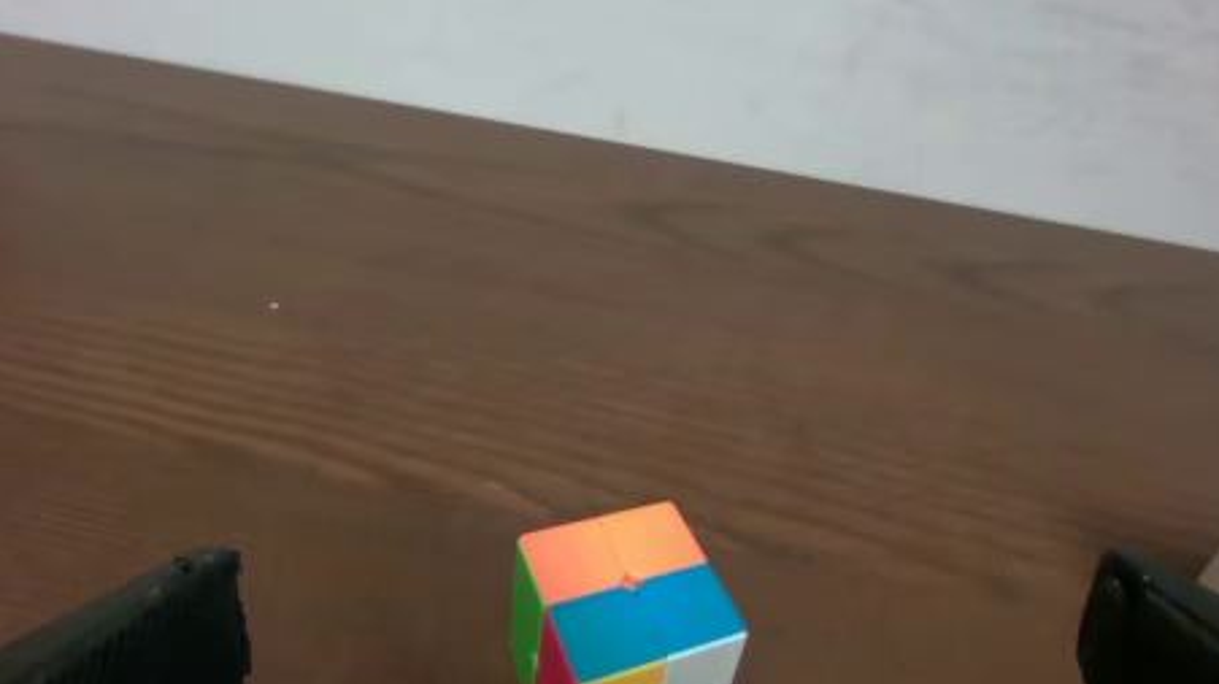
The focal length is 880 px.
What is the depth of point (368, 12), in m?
0.577
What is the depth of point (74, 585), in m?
0.265
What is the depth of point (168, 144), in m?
0.513
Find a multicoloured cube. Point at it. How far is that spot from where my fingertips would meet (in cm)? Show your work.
Where the fingertips would meet: pixel (644, 596), depth: about 9.5 cm
Multicoloured cube: pixel (631, 633), depth: about 22.4 cm
Forward = object depth - fingertip depth = 22.4 - 9.5 = 12.9 cm
Right of the fingertips: about -0.5 cm
Down from the fingertips: about 5.5 cm
Total distance = sqrt(forward^2 + right^2 + down^2) = sqrt(12.9^2 + (-0.5)^2 + 5.5^2) = 14.0 cm
